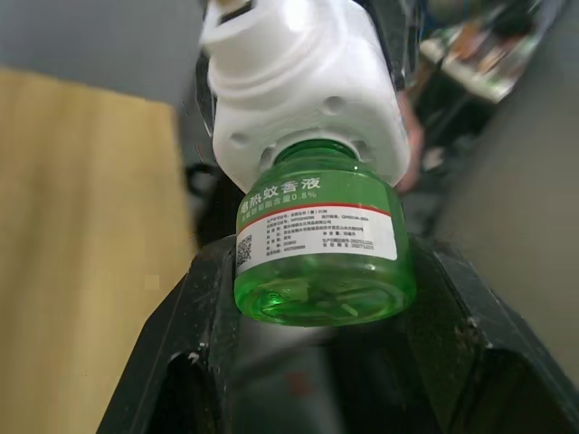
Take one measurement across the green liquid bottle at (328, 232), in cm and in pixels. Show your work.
Real size ≈ 3.8 cm
Opposite edges: (237, 232), (405, 232)
Size in pixels = 405 − 237 = 168 px
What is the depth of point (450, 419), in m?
0.066
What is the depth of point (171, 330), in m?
0.062
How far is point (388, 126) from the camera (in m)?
0.090
